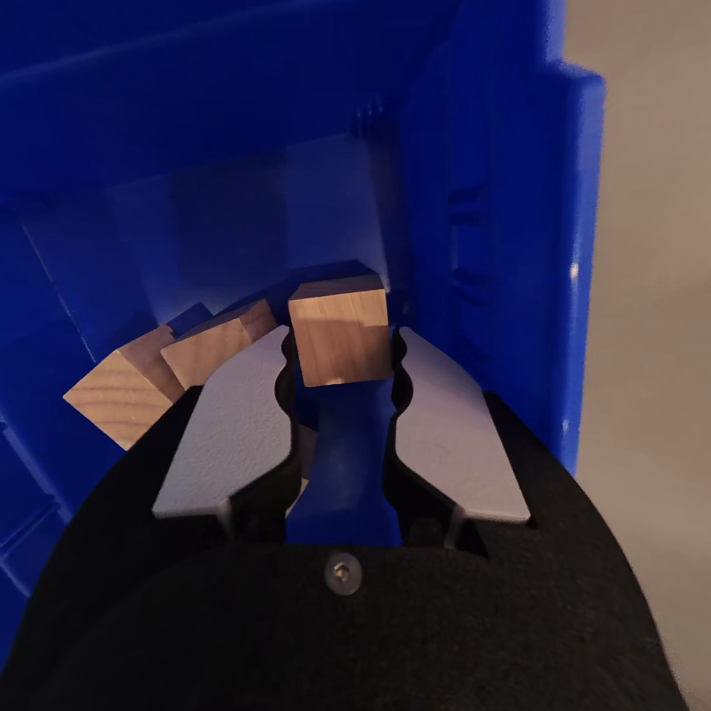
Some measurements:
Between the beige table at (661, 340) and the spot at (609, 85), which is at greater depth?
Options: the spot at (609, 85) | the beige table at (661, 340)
the beige table at (661, 340)

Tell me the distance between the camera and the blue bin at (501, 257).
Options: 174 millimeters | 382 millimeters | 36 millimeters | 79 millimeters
79 millimeters

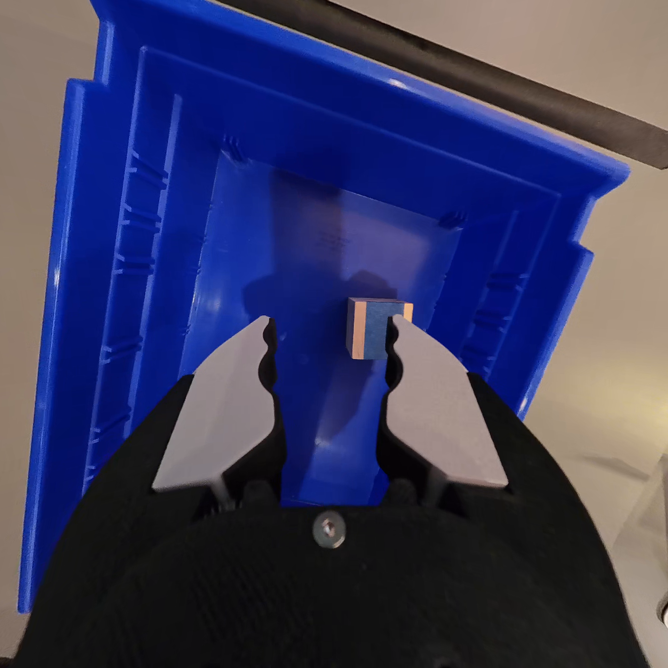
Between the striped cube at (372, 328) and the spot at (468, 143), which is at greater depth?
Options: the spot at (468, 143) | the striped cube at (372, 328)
the striped cube at (372, 328)

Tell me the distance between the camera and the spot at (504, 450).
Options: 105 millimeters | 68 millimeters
68 millimeters

